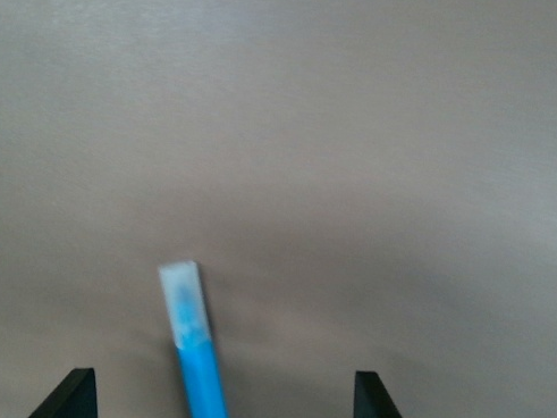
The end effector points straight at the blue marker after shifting 1 centimetre left and 2 centimetres down.
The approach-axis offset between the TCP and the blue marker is 3 centimetres.
